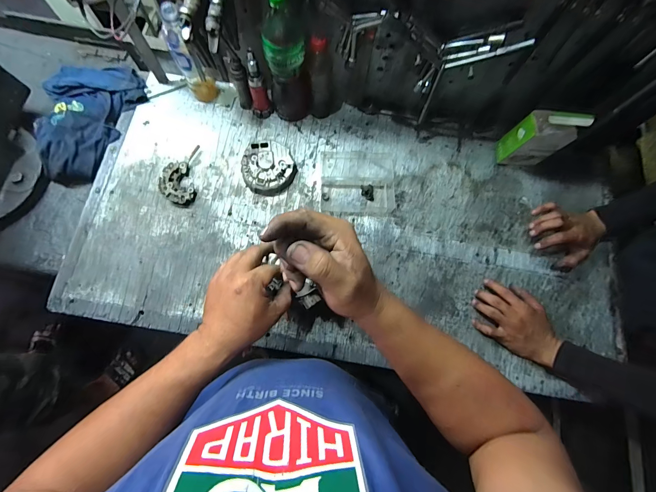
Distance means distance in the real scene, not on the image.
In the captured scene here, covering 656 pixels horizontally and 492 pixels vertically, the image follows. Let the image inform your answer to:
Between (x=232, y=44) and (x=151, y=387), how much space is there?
1.918ft

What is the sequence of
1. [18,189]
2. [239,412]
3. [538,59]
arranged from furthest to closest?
1. [18,189]
2. [538,59]
3. [239,412]

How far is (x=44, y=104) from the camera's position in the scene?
777 mm

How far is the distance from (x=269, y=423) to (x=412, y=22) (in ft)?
1.939

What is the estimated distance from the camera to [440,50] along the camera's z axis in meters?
0.541

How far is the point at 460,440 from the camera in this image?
0.358 metres

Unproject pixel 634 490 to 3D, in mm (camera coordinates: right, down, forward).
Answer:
(945, 754, 986)

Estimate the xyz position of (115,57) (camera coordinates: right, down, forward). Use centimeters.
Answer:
(-55.0, -48.8, 82.9)

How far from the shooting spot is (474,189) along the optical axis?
2.363 ft

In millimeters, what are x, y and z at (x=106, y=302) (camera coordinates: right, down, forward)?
(-435, 111, 627)

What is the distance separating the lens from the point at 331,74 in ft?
2.157

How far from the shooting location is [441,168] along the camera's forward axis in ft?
2.398

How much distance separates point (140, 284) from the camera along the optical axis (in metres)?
0.638

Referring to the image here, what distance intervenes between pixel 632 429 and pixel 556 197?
87.2cm

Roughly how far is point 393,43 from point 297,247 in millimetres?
515

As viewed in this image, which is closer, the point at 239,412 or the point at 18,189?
the point at 239,412

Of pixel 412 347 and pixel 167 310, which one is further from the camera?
pixel 167 310

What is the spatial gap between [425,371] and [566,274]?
1.728 feet

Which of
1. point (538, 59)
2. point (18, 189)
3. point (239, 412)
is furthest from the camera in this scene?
point (18, 189)

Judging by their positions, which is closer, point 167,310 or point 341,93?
point 167,310

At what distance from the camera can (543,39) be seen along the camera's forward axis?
0.524 meters

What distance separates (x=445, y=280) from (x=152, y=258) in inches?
23.80

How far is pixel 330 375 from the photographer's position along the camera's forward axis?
41.1 centimetres
